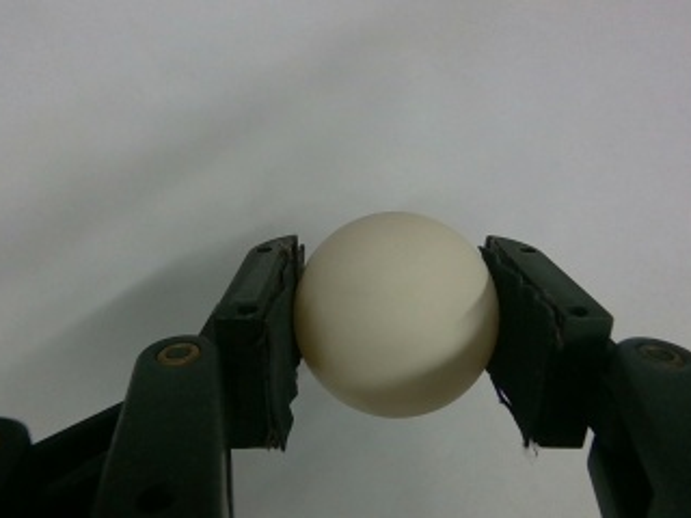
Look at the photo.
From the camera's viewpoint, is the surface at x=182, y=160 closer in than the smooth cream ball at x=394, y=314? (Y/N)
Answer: N
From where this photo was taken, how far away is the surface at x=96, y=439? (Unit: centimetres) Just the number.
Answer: 6.7
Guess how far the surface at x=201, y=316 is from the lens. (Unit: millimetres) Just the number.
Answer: 145
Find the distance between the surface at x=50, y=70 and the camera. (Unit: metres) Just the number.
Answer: 0.155
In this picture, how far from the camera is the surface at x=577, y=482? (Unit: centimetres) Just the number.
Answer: 15.0
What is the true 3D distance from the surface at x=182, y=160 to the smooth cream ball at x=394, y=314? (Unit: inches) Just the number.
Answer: 4.2
